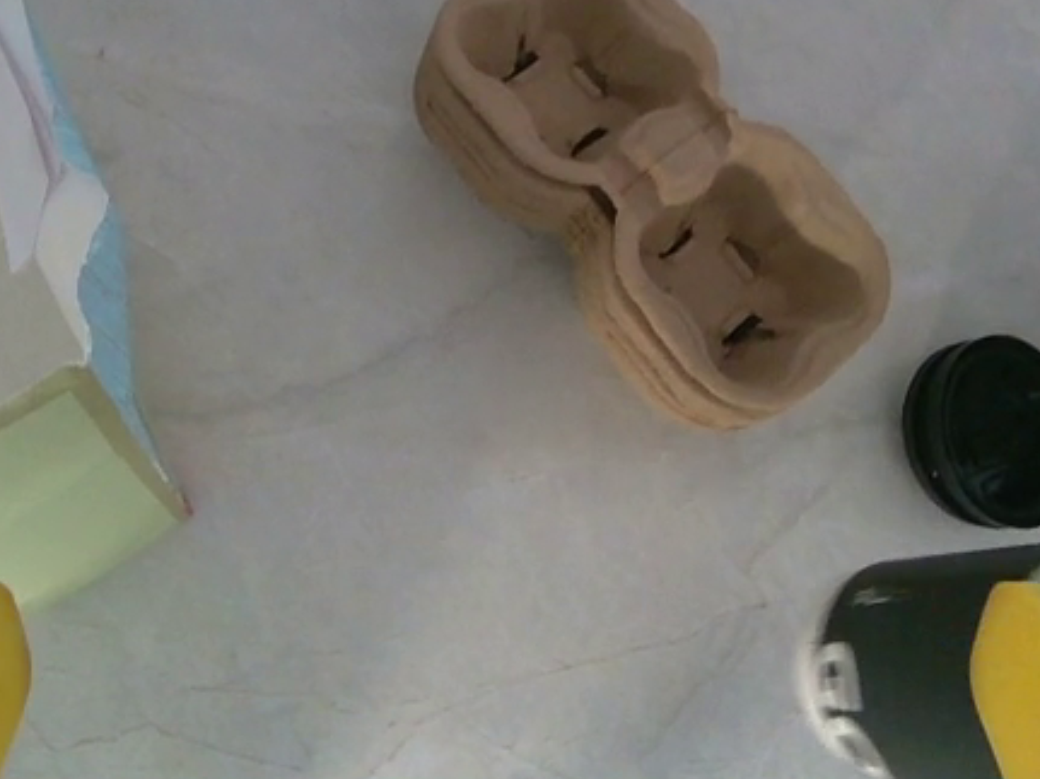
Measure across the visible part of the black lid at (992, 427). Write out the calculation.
Physical size: about 8.9 cm
Opposite edges: (992, 336), (992, 526)
Apparent size = 526 - 336 = 190 px
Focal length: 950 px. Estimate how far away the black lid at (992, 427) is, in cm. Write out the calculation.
Depth = focal length * physical size / apparent size = 950 * 8.9 / 190 = 44.5 cm
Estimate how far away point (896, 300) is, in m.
0.491
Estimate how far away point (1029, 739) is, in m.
0.085
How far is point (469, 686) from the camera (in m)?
0.386
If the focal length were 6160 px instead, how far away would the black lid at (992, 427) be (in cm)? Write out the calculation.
Depth = focal length * physical size / apparent size = 6160 * 8.9 / 190 = 288.5 cm
